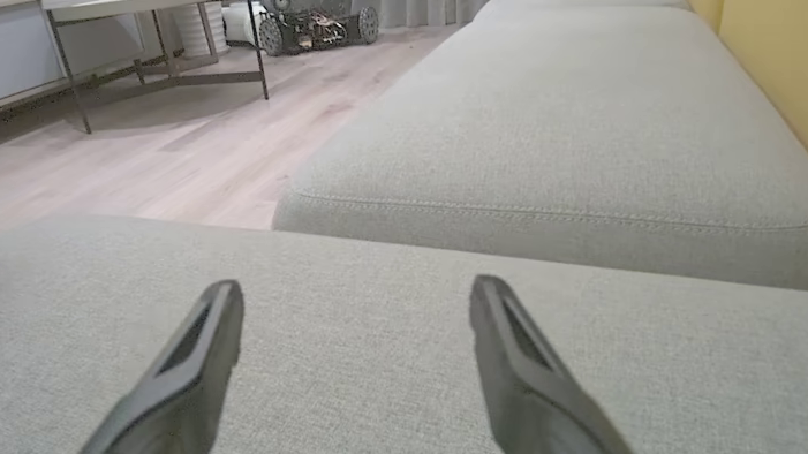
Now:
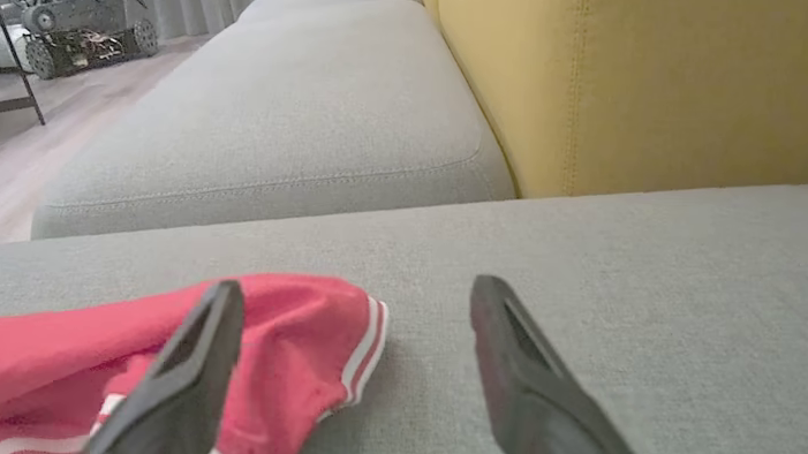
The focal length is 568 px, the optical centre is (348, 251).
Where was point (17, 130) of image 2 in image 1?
[243, 101]
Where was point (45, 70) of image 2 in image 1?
[273, 48]
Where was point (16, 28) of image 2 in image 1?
[256, 5]
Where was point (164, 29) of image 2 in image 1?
[386, 18]
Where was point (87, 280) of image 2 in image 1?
[371, 306]
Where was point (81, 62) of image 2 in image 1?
[305, 43]
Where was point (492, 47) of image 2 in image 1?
out of view
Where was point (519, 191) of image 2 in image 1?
out of view
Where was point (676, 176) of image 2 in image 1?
out of view
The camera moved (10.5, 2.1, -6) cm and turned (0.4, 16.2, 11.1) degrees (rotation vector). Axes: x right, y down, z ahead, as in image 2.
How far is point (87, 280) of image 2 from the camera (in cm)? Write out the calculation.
Same point in image 1: (371, 306)
Lens distortion: small
Without the rotation = (371, 306) rotated by (-0.4, -16.2, -11.1) degrees = (220, 322)
Disparity in x = 220 − 87 = 133 px
Pixels from centre = 220 − 348 = -128 px
Depth = (focal length × move right − pixels from centre × move ahead) ÷ disparity = (568 × 10.5 − (-128) × (-6)) ÷ 133 = (5964 − 768) ÷ 133 = 5196 ÷ 133 = 39.1 cm
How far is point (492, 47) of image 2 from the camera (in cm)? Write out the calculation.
Same point in image 1: out of view, so can't triangulate
Depth by eye ≈ 72.1 cm
